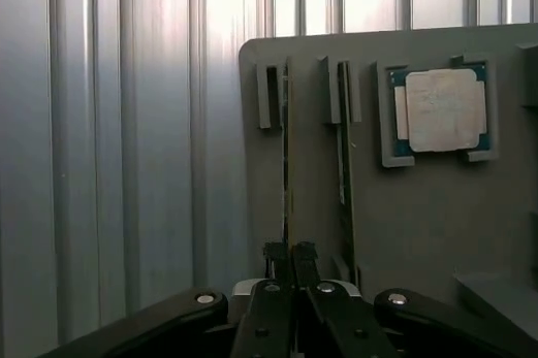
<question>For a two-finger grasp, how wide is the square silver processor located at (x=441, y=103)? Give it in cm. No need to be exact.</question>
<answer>5 cm.</answer>
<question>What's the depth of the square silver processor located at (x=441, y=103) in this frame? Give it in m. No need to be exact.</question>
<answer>0.21 m.</answer>
